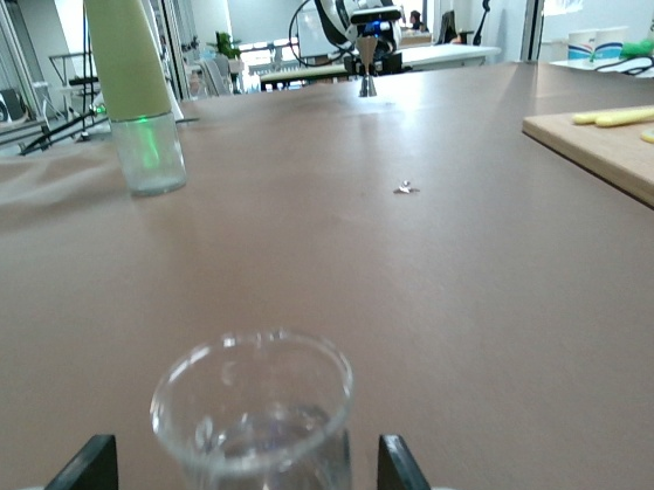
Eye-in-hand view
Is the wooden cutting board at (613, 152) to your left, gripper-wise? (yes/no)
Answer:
No
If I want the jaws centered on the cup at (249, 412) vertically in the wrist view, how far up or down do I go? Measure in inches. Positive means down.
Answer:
-0.1
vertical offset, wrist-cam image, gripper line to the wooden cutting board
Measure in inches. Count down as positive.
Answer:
-5.8
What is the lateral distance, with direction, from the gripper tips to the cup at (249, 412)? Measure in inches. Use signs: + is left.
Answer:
+0.1
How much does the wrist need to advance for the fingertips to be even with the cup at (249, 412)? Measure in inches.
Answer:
1.0
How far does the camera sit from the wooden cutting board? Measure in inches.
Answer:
15.5
